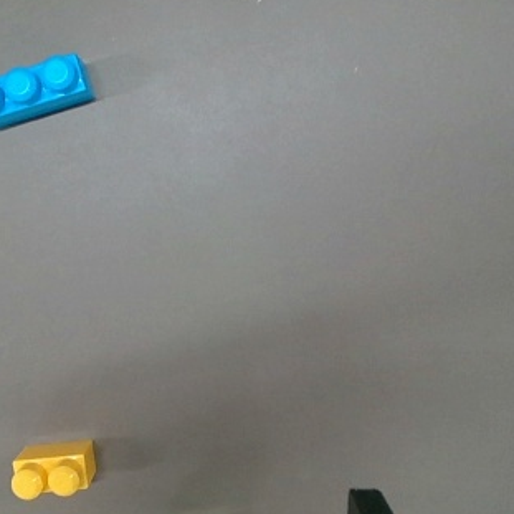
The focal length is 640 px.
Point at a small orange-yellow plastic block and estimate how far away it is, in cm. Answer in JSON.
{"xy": [61, 468], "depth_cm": 53.0}
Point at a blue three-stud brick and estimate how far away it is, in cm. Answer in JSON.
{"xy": [52, 86], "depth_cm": 51.9}
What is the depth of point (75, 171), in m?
0.563
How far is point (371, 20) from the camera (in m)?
0.546
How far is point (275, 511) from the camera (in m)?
0.583
